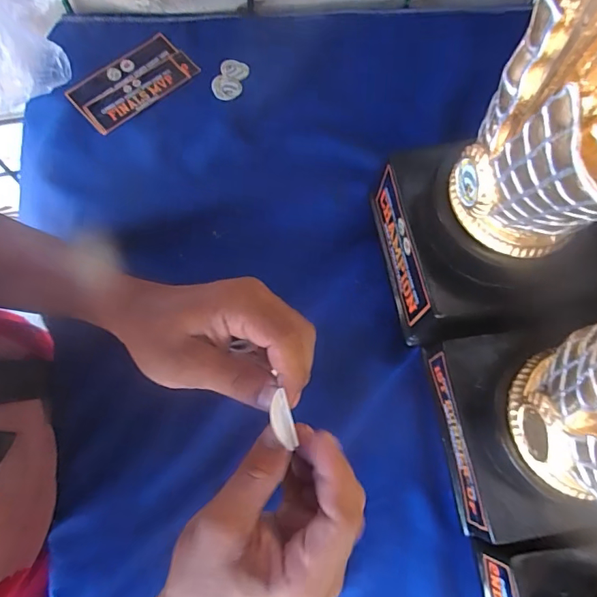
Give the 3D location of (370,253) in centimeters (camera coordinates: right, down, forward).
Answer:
(7.7, -4.9, 48.3)

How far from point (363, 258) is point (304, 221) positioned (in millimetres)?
74

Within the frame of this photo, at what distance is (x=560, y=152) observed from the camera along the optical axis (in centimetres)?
23.0

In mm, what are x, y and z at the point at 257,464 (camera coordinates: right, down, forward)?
(-22, 89, 244)

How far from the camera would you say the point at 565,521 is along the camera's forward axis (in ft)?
1.16

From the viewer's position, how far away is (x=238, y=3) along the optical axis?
0.55m

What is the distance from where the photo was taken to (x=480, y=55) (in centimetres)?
55.2

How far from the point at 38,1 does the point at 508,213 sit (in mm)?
531

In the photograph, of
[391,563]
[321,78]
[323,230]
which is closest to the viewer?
[391,563]

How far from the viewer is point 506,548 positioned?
1.159 feet

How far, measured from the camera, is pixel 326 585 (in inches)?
8.74

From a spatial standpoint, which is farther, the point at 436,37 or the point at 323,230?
the point at 436,37

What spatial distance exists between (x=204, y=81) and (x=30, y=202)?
0.793 ft

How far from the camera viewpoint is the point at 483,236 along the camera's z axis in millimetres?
353

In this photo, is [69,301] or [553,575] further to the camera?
[553,575]

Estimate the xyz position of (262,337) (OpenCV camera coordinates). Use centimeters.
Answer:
(-2.0, 2.1, 25.2)

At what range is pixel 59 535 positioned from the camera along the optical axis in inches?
15.60

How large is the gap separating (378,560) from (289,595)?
208 mm

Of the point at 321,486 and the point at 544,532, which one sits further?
the point at 544,532

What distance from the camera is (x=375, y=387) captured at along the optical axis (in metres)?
0.42

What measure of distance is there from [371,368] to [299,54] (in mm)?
393

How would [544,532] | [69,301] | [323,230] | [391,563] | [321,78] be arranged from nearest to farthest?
1. [69,301]
2. [544,532]
3. [391,563]
4. [323,230]
5. [321,78]

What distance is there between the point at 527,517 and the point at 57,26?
68.5 centimetres
